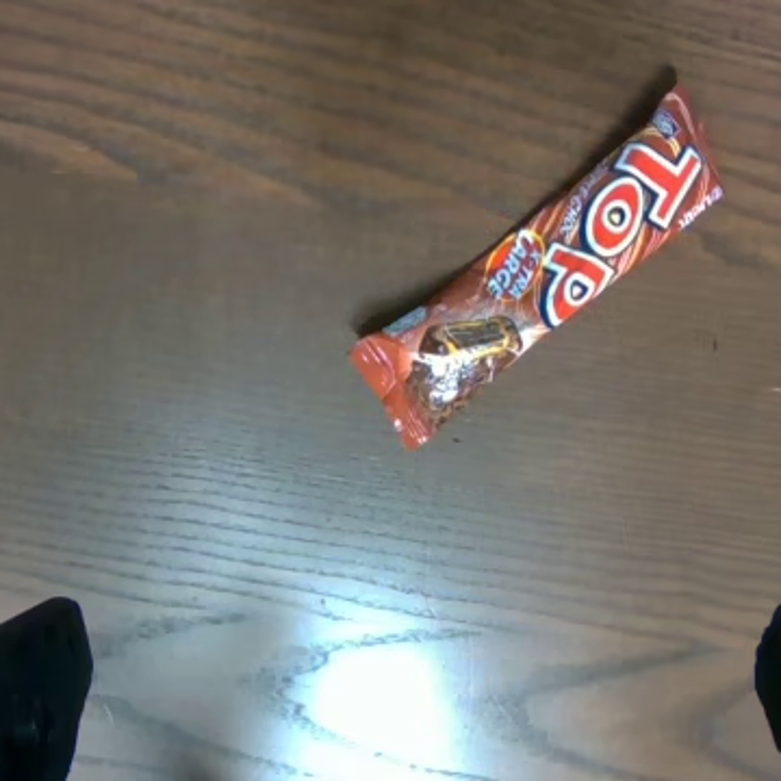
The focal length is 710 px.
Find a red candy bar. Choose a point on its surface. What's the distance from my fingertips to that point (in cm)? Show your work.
Where the fingertips would meet: at (413, 641), depth ≈ 9.5 cm
Red candy bar: at (445, 348), depth ≈ 28.2 cm
Forward = object depth - fingertip depth = 28.2 - 9.5 = 18.7 cm
Right of the fingertips ≈ 1.1 cm
Down from the fingertips ≈ -5.1 cm
Distance = sqrt(forward^2 + right^2 + down^2) = sqrt(18.7^2 + 1.1^2 + (-5.1)^2) = 19.4 cm
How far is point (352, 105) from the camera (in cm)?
28.9
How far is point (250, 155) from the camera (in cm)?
28.7
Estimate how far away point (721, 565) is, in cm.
33.4
